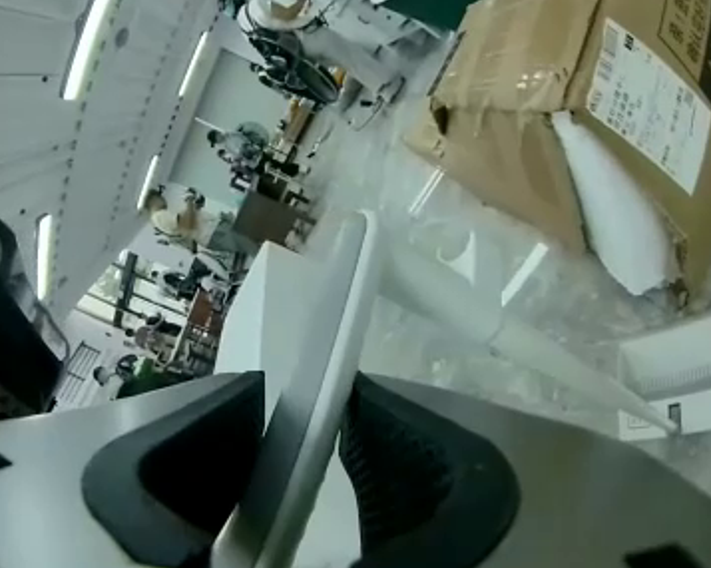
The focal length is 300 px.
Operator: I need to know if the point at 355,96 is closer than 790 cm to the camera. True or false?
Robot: True
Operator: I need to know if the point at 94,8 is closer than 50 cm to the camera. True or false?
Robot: False
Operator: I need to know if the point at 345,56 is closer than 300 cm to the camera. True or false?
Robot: True
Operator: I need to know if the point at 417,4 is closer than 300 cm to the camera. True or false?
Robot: True
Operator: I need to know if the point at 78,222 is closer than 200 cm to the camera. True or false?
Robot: False
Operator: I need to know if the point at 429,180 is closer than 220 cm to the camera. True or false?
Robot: True
